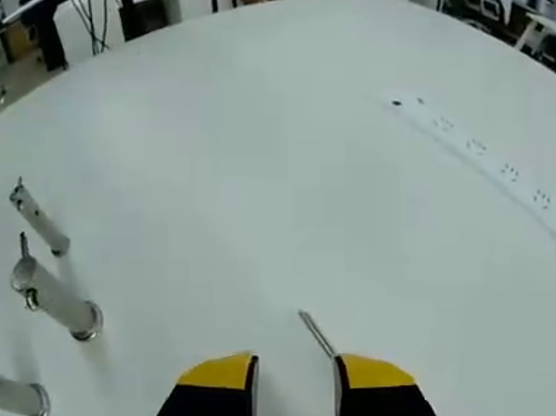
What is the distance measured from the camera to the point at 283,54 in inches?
15.18

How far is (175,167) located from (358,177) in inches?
5.72

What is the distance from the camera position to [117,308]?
0.164 m

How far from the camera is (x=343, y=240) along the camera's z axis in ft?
0.636

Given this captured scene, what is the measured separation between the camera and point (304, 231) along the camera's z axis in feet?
0.653

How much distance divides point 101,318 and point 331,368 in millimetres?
137

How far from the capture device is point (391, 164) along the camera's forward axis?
0.784ft

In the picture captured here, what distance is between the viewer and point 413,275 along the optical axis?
0.575 ft

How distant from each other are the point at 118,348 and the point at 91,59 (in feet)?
1.768

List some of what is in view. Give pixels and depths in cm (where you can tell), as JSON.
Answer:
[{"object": "bare pin", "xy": [0, 388]}, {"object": "cotter pin", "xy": [315, 334], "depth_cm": 15.5}]

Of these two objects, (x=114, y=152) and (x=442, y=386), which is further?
(x=114, y=152)

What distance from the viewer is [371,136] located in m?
0.262

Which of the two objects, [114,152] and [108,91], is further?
[108,91]

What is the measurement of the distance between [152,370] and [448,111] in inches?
14.21

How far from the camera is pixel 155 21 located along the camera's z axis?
1837mm

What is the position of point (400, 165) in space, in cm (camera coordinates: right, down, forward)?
(10.0, -3.5, 23.8)

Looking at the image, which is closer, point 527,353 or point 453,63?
point 527,353

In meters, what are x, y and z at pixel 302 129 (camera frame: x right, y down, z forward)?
(0.022, -0.071, 0.270)
